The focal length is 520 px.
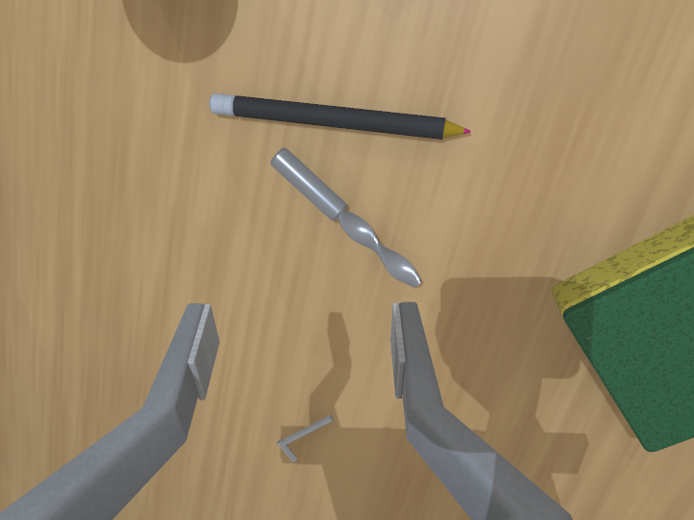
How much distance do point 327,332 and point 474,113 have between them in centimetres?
11.7

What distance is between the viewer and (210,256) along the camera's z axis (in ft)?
0.799

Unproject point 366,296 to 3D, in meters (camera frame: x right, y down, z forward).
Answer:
(0.009, 0.016, 0.235)

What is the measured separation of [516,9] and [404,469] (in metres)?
0.212

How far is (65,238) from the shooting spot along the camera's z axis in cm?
25.6

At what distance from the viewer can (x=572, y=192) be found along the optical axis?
20.4cm

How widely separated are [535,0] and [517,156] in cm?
5.5

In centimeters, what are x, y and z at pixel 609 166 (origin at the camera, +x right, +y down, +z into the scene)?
(10.0, -3.6, 19.8)

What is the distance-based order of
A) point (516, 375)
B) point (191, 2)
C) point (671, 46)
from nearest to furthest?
point (671, 46) → point (191, 2) → point (516, 375)

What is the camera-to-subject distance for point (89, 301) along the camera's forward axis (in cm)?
26.5

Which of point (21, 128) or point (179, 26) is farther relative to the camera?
point (21, 128)

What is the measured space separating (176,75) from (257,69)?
36 mm

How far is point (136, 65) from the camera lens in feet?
0.726

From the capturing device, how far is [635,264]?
0.623 ft

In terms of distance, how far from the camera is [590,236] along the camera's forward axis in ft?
0.681

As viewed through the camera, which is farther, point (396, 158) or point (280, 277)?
point (280, 277)

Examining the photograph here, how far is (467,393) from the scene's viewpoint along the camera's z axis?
24.0 centimetres
